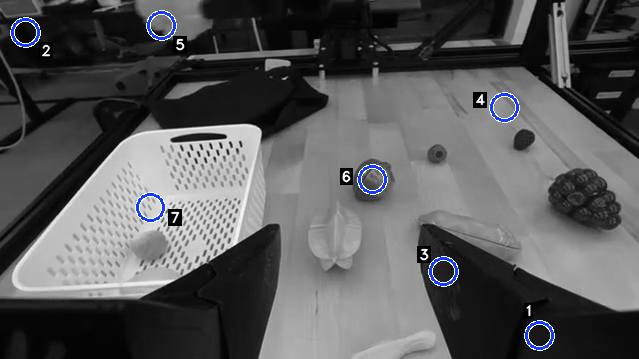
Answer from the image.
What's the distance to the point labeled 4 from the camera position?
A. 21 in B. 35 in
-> A. 21 in
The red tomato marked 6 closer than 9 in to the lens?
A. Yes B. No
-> B. No
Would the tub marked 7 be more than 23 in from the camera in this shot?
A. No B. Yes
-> A. No
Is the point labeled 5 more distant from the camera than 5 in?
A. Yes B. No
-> A. Yes
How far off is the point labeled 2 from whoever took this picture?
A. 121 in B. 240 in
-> A. 121 in
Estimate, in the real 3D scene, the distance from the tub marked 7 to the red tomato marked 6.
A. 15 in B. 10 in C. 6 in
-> B. 10 in
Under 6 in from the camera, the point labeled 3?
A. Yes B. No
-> A. Yes
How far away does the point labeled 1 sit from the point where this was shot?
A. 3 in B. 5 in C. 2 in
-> C. 2 in
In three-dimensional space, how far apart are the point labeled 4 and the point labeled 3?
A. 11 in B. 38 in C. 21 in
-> C. 21 in
